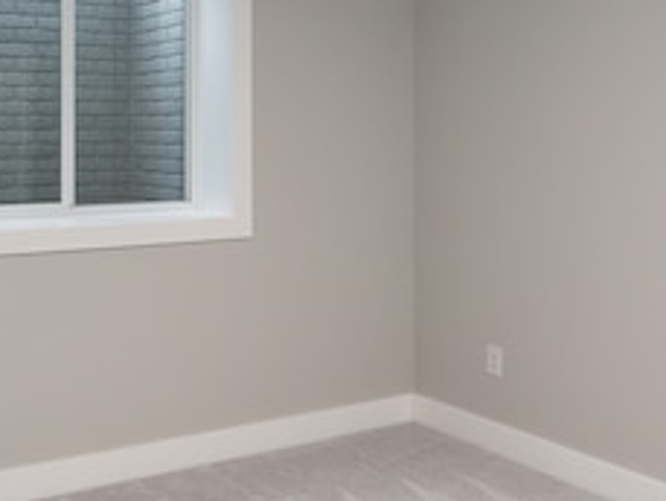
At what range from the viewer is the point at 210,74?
3.99 m

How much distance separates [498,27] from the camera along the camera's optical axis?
3948mm

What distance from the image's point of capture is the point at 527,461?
3.95 metres

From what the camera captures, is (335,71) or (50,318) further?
(335,71)

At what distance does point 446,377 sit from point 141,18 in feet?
6.59

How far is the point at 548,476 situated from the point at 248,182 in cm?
160

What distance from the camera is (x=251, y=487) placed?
12.0 ft

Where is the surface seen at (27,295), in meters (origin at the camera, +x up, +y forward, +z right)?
(-0.16, 3.46, -1.09)

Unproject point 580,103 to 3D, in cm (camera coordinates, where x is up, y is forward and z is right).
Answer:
(54, 365, 90)

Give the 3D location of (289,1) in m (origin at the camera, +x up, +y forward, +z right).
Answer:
(1.03, 3.99, -0.18)

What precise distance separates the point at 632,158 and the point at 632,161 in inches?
0.4

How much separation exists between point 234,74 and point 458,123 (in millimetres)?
985

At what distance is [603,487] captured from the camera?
366cm

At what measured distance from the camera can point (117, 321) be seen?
368 cm

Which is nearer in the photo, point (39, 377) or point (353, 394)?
point (39, 377)

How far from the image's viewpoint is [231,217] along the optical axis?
12.9ft

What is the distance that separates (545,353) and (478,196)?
0.69 m

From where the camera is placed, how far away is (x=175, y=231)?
379 cm

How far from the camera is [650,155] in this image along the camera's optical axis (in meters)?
3.43

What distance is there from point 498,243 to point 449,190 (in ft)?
1.17

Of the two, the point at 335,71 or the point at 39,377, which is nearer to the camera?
the point at 39,377
